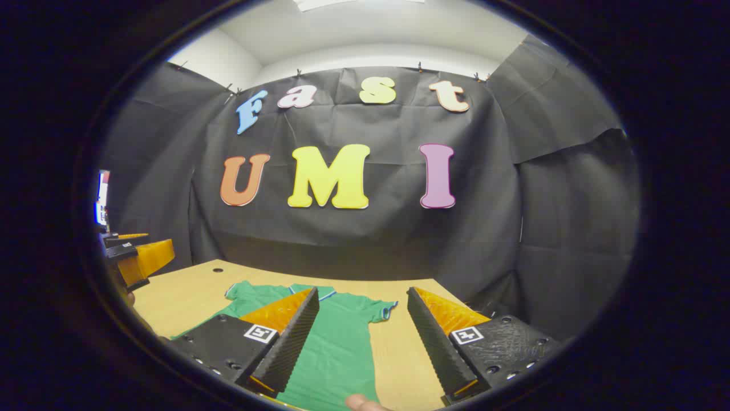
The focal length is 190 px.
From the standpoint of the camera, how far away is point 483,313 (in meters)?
0.615

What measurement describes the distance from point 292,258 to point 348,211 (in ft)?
1.140

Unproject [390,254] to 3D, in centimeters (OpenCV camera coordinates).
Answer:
(10.0, 20.8, 73.0)

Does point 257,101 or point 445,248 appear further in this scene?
point 257,101

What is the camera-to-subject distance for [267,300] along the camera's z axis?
454mm

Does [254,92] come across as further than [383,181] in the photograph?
Yes

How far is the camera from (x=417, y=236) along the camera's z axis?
715 mm

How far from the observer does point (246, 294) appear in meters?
0.455

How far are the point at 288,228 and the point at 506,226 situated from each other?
96.7 cm

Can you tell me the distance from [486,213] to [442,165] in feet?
1.011

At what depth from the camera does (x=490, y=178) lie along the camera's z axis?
0.681 metres

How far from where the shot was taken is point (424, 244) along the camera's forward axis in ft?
2.356

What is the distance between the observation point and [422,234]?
71.2 cm

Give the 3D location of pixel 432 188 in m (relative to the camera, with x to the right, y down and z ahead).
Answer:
(0.261, -0.101, 0.686)

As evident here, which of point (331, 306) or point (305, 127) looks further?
point (305, 127)

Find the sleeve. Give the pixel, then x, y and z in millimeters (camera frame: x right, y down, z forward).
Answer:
[380,310], at (42, 335, 462)

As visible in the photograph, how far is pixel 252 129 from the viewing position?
0.813 m

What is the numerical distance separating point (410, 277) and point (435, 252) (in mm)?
167
